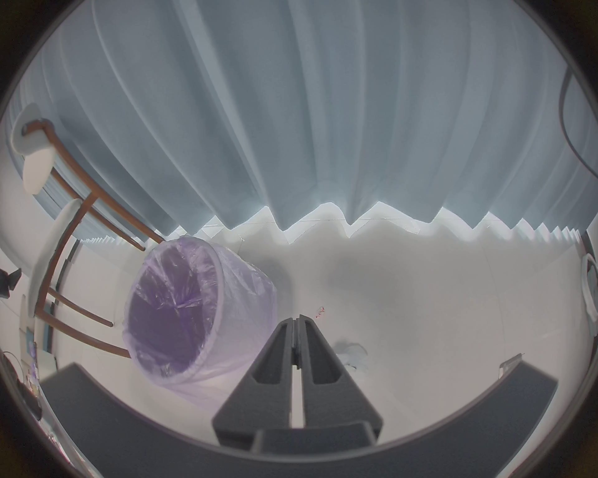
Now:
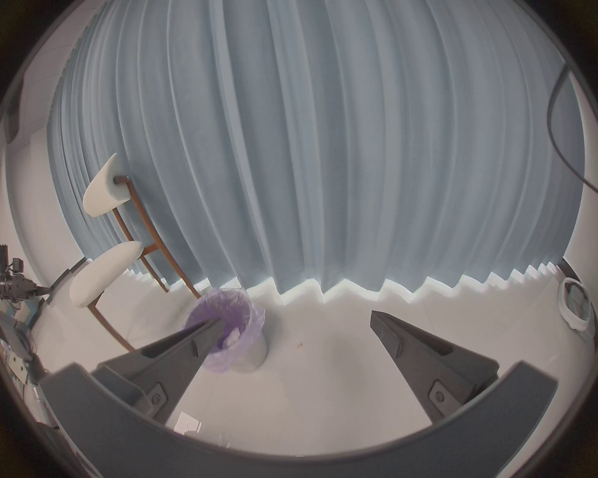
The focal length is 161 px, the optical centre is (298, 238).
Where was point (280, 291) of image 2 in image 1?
[282, 225]
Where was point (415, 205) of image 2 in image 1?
out of view
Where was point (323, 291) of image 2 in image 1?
[350, 221]
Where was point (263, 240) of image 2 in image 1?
[240, 137]
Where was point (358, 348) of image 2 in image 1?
[408, 311]
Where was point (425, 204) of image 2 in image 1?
out of view
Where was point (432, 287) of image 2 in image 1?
[488, 225]
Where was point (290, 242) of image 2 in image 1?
[290, 138]
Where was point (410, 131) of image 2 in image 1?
out of view
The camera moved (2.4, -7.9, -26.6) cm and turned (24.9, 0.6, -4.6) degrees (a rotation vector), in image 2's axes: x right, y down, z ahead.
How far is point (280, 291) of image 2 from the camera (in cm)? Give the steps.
Match in image 1: (282, 225)
Lens distortion: small
Corrected for the turn = (282, 225) rotated by (-24.9, -0.6, 4.6) degrees = (277, 296)
Parallax in y = 296 - 291 = 5 px, too small to triangulate
Depth by eye ≈ 72.1 cm
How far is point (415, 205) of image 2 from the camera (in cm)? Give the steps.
Match in image 1: out of view, so can't triangulate
Depth by eye ≈ 44.1 cm
